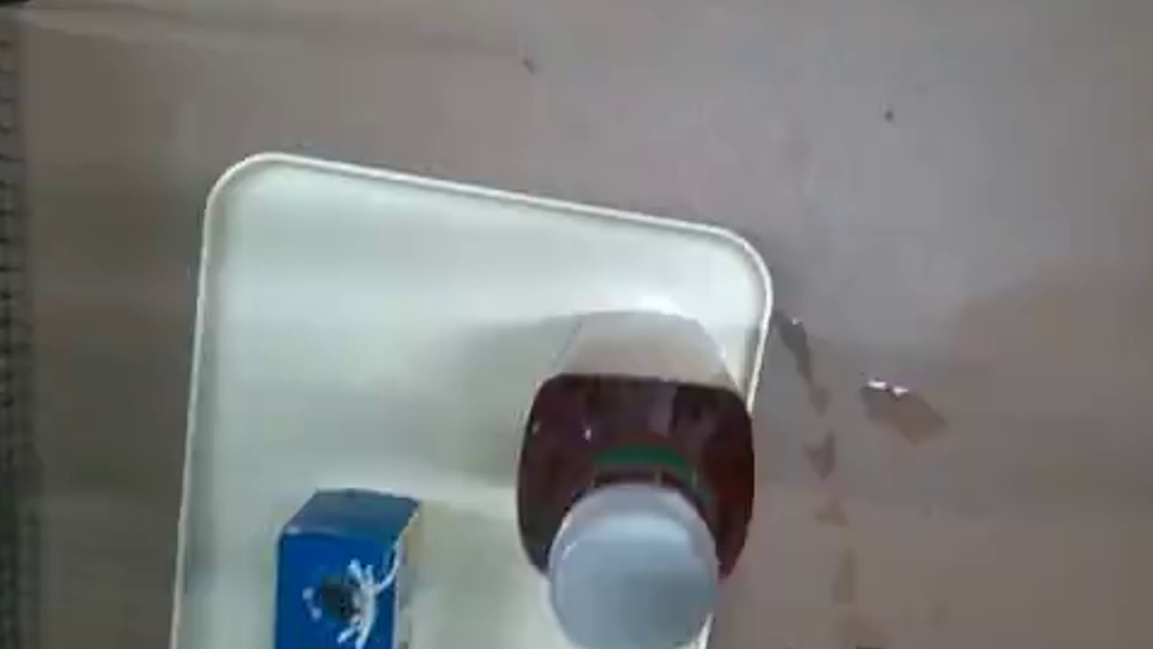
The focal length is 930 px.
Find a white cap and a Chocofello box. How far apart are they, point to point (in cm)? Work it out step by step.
White cap: at (635, 554), depth: about 21.3 cm
Chocofello box: at (342, 575), depth: about 40.4 cm
Gap in the image plane: about 13.9 cm
Depth gap = 40.4 - 21.3 = 19.1 cm
Distance = sqrt(gap in the image plane^2 + depth gap^2) = sqrt(13.9^2 + 19.1^2) = 23.6 cm
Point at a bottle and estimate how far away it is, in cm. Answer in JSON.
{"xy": [635, 491], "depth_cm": 22.2}
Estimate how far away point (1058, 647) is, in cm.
48.5
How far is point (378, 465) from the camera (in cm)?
45.8
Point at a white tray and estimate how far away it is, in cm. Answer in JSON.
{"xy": [385, 313], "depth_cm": 44.5}
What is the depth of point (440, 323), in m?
0.446
